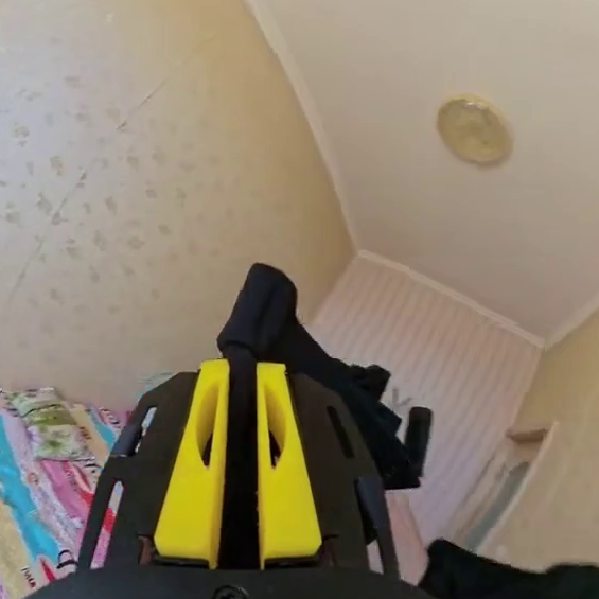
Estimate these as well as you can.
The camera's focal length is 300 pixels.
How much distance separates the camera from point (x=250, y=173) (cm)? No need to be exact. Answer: 150 cm.
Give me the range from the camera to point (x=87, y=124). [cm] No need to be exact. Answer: 83 cm.
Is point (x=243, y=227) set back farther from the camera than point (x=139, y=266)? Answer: Yes.
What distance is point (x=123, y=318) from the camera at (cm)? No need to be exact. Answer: 120 cm.
